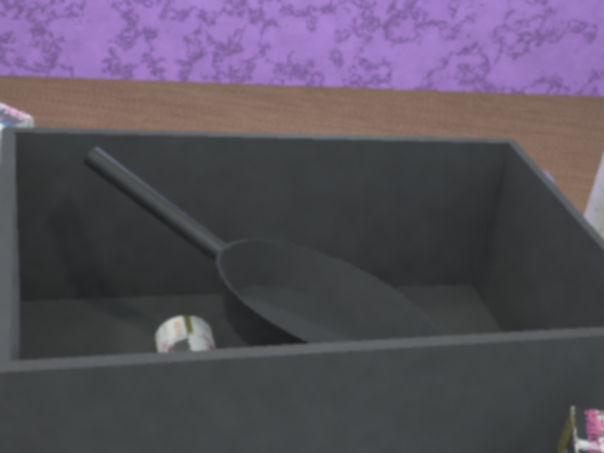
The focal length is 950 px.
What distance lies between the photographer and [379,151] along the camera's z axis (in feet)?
3.72

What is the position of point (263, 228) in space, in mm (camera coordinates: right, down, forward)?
(-46, 3, 1155)

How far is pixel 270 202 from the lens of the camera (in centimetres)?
113.8

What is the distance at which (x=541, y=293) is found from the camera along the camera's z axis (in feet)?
3.60

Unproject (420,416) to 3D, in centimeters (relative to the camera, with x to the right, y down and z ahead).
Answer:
(10.4, 16.9, 83.0)

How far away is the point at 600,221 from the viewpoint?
2.45 metres

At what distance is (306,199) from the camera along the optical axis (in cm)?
114.7

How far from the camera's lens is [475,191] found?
119.9 cm

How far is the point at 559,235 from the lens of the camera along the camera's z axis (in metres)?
1.05

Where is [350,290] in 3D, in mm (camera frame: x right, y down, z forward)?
(53, 71, 1046)

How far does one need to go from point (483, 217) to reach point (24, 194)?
56.1cm

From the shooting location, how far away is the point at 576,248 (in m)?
1.02

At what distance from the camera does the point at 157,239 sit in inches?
44.48
